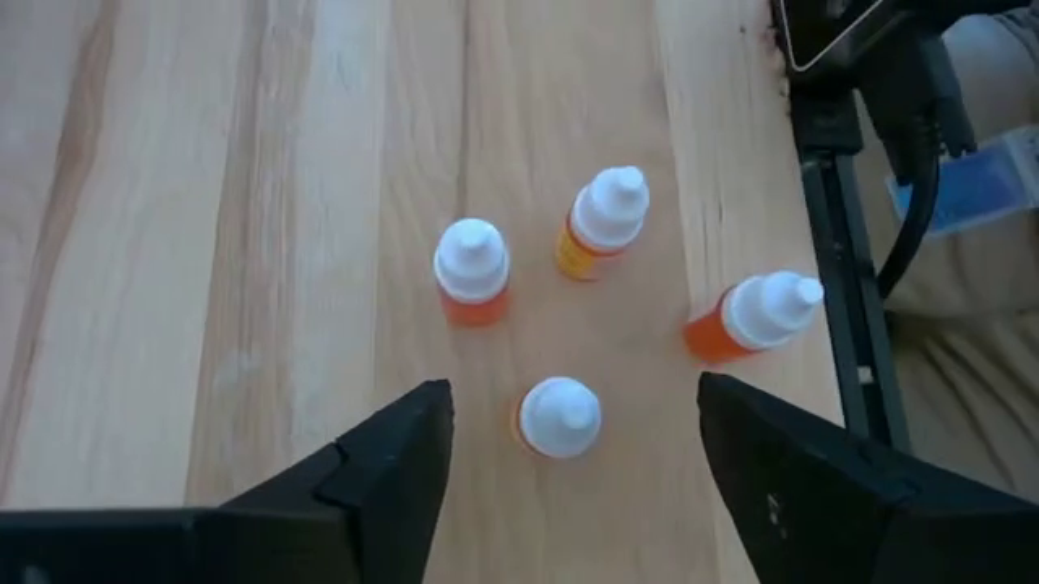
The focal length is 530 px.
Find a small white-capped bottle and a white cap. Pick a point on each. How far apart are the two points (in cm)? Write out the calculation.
Small white-capped bottle: pixel (611, 203), depth: about 11.7 cm
White cap: pixel (560, 416), depth: about 10.3 cm
Offset across the image: about 4.6 cm
Depth offset = 11.7 - 10.3 = 1.4 cm
Straight-line distance = sqrt(offset across the image^2 + depth offset^2) = sqrt(4.6^2 + 1.4^2) = 4.8 cm
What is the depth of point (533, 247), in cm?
15.7
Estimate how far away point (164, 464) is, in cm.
13.3
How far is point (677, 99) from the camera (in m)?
0.17
